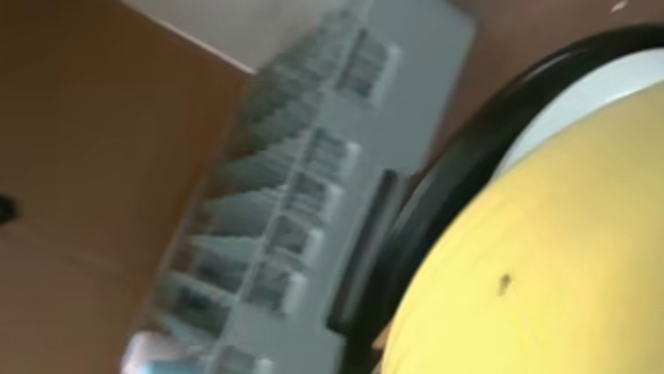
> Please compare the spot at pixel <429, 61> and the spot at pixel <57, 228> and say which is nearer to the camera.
That's the spot at pixel <429, 61>.
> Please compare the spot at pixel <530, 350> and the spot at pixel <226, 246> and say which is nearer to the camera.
That's the spot at pixel <530, 350>.
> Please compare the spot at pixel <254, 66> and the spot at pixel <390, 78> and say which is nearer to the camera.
That's the spot at pixel <390, 78>.
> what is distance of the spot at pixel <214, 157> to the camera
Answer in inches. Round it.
Close to 43 inches.
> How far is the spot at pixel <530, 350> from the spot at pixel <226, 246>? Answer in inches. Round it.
roughly 28 inches
